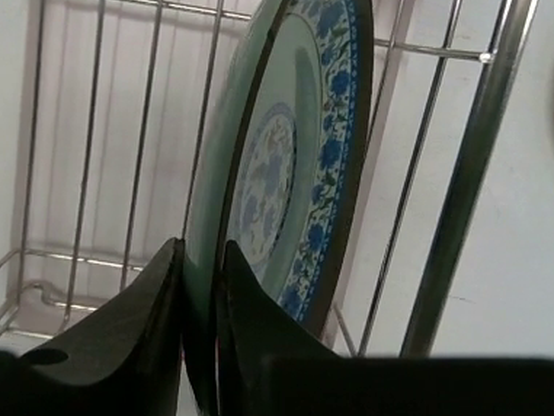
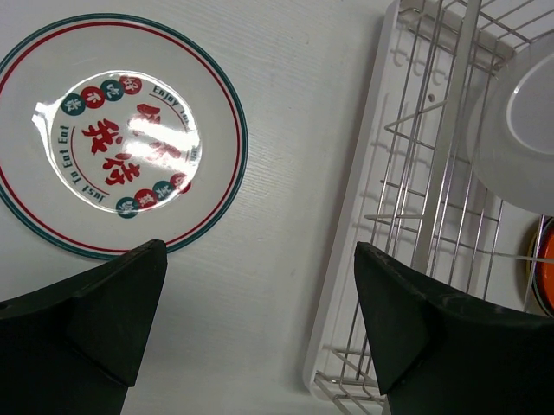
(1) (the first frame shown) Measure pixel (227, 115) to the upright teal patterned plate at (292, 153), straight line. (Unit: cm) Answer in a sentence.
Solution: The Euclidean distance from pixel (227, 115) to the upright teal patterned plate at (292, 153) measures 9.1cm.
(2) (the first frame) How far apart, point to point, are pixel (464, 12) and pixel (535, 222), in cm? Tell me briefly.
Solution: A string stretched from pixel (464, 12) to pixel (535, 222) would measure 12.7cm.
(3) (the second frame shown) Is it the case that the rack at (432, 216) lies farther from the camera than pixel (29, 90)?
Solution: No
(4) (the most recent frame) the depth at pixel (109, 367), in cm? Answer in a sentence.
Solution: Relative to the camera, pixel (109, 367) sits at a depth of 9.9cm.
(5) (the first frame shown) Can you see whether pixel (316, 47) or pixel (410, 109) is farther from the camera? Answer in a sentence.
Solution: Seen from the camera, of pixel (316, 47) and pixel (410, 109) the further one is pixel (410, 109).
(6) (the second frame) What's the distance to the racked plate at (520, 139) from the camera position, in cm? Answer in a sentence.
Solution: Along the camera's viewing axis, the racked plate at (520, 139) is 30.4cm out.
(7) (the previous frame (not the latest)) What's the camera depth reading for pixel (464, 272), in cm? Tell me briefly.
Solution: Judging by eye, pixel (464, 272) is 34.9cm from the camera.
